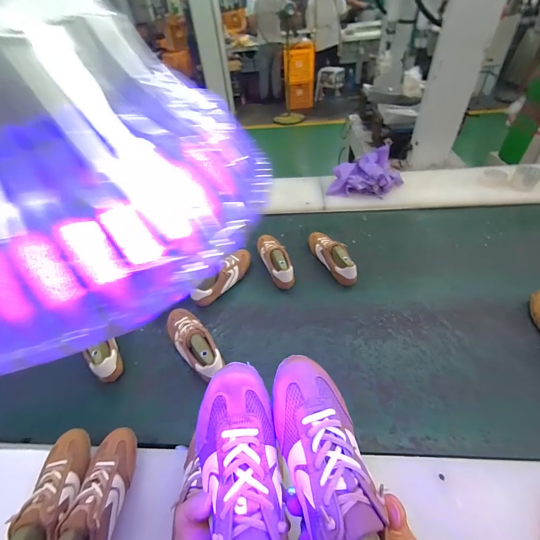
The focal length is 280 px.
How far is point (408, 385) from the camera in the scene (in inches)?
26.56

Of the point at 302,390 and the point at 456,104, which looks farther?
the point at 456,104

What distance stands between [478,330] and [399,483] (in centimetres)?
41.9

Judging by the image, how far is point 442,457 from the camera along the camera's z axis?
22.44 inches

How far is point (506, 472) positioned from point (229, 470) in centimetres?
59.6

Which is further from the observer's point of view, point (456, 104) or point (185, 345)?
point (456, 104)

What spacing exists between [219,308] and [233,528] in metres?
0.649

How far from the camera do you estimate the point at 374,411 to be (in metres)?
0.643

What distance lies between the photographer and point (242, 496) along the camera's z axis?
270 mm

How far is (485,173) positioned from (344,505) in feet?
4.849

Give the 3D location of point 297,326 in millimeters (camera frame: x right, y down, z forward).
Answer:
(80, 164, 827)

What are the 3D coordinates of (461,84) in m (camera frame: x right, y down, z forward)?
(0.742, -0.719, 1.100)

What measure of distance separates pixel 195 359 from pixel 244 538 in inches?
18.92

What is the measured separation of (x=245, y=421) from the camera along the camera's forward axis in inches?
11.83

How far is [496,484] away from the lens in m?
0.535

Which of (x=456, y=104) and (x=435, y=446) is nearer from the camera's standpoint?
(x=435, y=446)

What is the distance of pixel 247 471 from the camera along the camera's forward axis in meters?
0.283

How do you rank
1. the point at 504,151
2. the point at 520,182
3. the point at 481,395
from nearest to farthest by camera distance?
the point at 481,395
the point at 520,182
the point at 504,151

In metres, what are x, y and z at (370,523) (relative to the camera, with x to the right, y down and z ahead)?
(0.087, 0.219, 0.246)

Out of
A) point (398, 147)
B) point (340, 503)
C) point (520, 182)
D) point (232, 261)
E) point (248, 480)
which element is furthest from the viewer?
point (398, 147)

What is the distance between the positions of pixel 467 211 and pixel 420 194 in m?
0.191

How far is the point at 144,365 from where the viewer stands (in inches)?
30.69

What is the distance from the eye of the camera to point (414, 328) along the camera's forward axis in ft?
2.617
